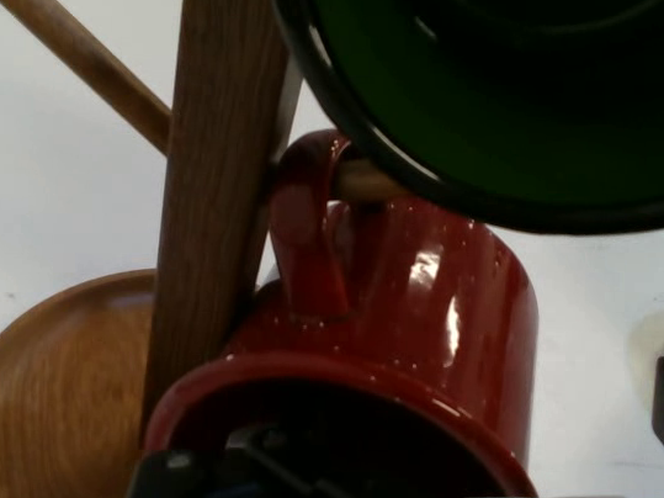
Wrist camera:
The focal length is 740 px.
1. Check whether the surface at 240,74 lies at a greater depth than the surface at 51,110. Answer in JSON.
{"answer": false}
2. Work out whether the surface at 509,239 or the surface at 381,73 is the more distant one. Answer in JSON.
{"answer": "surface at 509,239"}
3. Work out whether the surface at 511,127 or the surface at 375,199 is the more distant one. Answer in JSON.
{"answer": "surface at 375,199"}
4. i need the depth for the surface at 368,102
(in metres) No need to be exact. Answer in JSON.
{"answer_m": 0.12}
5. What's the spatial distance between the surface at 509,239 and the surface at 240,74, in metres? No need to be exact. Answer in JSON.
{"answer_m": 0.29}
